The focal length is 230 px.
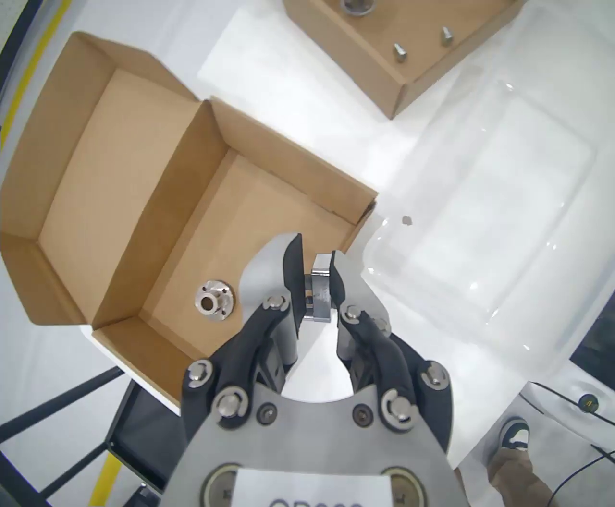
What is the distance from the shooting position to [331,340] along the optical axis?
29.9 centimetres

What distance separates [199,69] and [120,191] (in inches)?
8.96

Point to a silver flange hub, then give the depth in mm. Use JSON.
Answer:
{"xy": [214, 300], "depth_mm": 301}

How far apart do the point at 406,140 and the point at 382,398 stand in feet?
0.981

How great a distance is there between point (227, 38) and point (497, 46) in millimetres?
355

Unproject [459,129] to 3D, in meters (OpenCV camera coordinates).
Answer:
(0.191, -0.152, 0.267)

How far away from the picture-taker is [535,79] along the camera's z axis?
0.822ft

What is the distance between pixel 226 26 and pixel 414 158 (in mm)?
317

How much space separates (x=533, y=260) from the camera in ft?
0.851

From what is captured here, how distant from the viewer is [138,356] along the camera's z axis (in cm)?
27.1

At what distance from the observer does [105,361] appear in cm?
88.9

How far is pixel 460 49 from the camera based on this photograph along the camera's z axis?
236mm

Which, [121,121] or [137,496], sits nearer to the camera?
[121,121]

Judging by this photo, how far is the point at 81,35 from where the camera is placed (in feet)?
0.839

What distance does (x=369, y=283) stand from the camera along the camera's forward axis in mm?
288

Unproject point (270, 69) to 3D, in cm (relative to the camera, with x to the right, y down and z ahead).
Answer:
(-4.1, -24.7, 29.6)

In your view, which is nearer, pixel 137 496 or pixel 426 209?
pixel 426 209

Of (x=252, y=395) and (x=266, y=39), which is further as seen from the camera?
(x=266, y=39)

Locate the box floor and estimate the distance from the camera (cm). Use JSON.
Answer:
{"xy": [256, 211], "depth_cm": 30.6}
